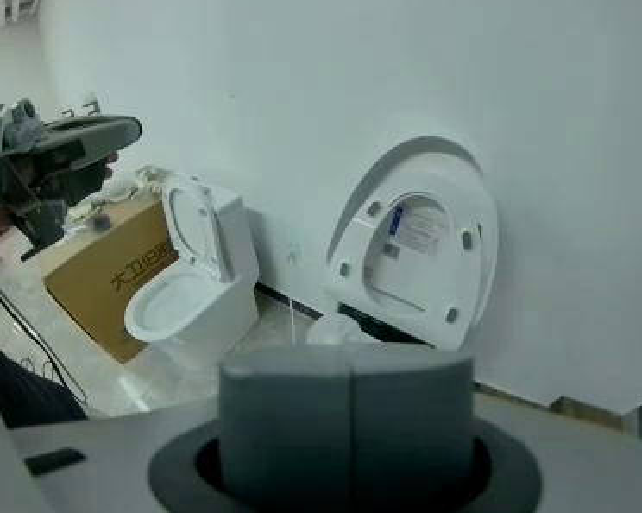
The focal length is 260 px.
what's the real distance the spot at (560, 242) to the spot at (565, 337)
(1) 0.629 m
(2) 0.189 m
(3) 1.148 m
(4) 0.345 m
(4) 0.345 m
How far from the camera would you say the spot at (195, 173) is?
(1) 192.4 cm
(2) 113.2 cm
(2) 113.2 cm
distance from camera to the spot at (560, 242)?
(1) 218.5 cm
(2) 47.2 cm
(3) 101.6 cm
(2) 47.2 cm
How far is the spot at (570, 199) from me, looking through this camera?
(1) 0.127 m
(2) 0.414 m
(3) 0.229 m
(2) 0.414 m
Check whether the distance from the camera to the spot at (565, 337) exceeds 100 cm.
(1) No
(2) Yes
(1) No
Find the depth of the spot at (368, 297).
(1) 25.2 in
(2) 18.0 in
(1) 25.2 in
